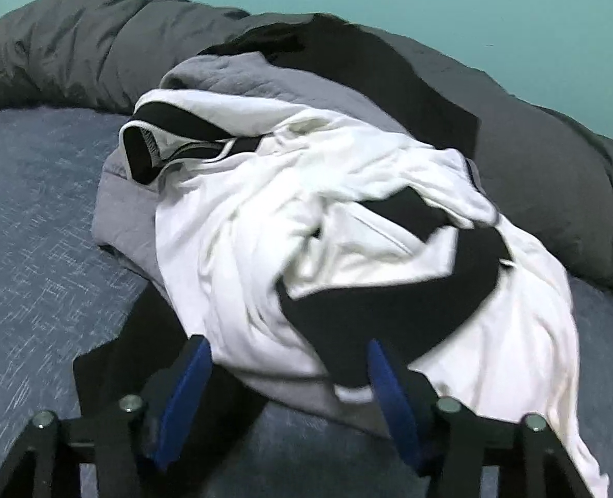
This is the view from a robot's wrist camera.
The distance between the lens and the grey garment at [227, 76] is 229 mm.
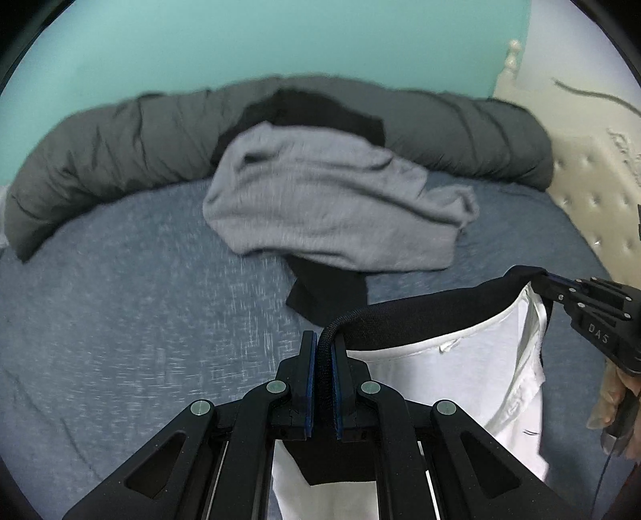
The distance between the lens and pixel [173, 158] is 394 mm.
